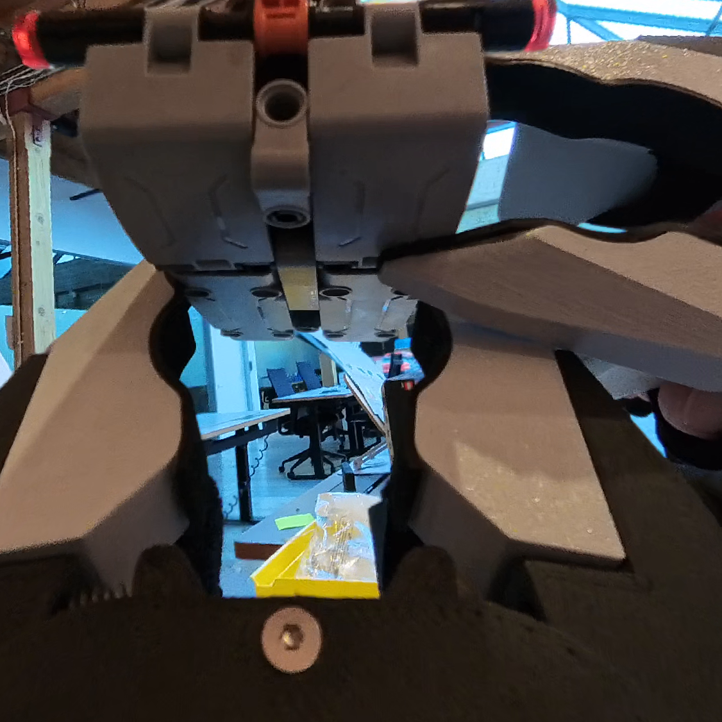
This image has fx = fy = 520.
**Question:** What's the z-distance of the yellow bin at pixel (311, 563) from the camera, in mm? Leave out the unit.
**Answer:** 720

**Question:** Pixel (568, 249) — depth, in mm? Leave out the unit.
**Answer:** 88

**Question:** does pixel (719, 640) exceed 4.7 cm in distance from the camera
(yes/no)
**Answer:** Yes.

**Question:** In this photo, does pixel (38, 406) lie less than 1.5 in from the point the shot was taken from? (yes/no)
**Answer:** No.

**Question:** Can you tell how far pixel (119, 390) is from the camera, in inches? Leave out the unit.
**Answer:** 3.2

